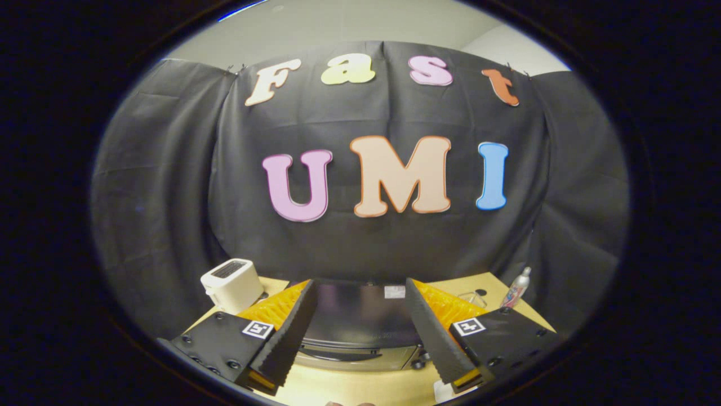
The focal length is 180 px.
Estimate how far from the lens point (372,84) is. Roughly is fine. around 60 centimetres
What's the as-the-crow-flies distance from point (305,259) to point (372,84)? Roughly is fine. around 89 centimetres
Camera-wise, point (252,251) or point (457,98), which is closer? point (457,98)
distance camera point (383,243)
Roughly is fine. around 69 centimetres
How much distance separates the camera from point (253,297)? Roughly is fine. around 50 centimetres
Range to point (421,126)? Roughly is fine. around 61 centimetres
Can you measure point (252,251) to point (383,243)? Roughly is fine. around 61 centimetres
